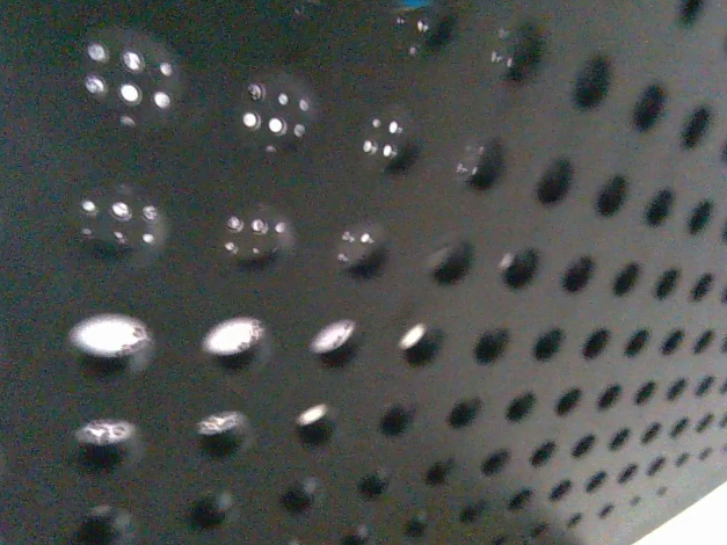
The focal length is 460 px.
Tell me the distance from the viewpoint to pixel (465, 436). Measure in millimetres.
52mm

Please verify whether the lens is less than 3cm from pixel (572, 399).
nope

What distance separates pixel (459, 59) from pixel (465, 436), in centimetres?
3.9cm

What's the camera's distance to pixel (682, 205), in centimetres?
5.2cm

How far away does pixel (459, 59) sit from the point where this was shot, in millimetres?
37mm

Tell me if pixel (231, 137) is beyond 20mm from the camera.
yep

